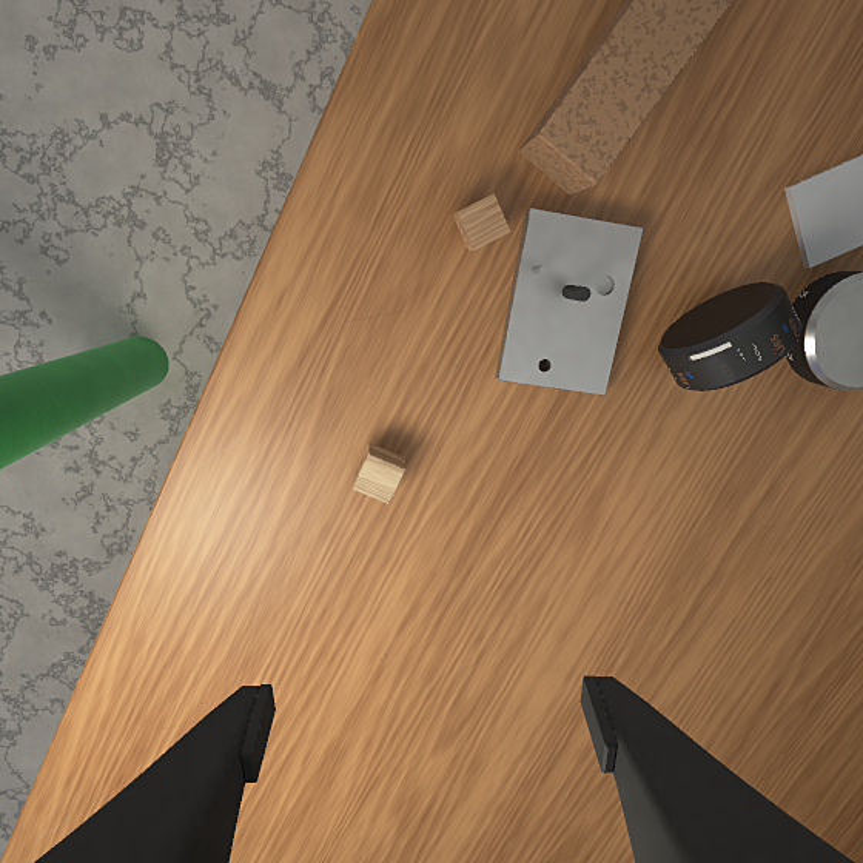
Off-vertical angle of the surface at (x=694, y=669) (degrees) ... 90
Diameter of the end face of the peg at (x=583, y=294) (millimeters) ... 10
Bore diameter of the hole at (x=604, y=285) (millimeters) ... 14
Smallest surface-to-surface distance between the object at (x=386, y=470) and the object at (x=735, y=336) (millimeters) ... 194
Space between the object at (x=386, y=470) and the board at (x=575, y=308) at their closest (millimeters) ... 91
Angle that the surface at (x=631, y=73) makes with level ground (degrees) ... 0
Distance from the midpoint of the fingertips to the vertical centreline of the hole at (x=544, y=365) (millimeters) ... 109
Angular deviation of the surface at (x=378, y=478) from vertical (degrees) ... 90
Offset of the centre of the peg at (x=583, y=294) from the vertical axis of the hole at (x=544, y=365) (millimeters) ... 54
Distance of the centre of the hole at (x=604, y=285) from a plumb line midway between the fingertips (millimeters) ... 164
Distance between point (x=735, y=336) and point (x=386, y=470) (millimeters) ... 244
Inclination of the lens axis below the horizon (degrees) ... 75
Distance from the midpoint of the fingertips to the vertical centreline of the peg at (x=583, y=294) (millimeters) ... 139
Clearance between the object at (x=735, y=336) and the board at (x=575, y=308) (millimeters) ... 28
